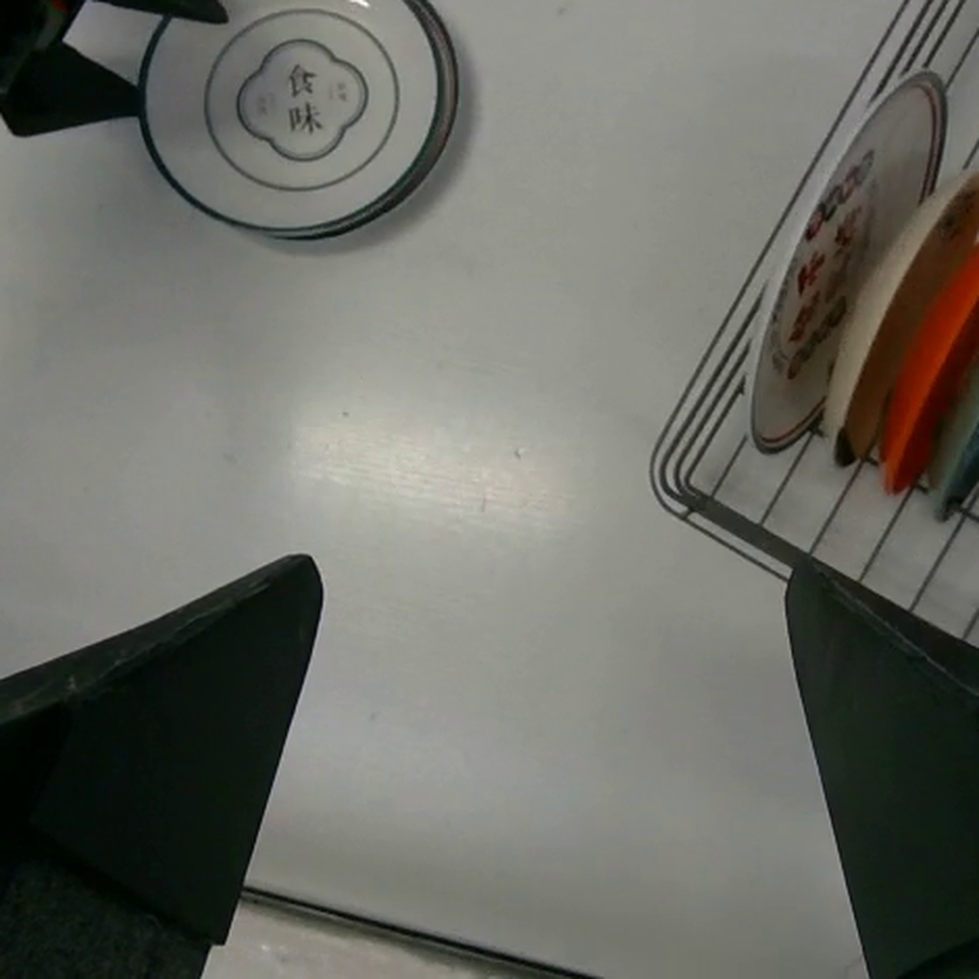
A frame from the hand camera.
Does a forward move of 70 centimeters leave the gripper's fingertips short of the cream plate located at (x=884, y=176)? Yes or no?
No
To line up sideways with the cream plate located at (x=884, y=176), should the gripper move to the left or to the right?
Right
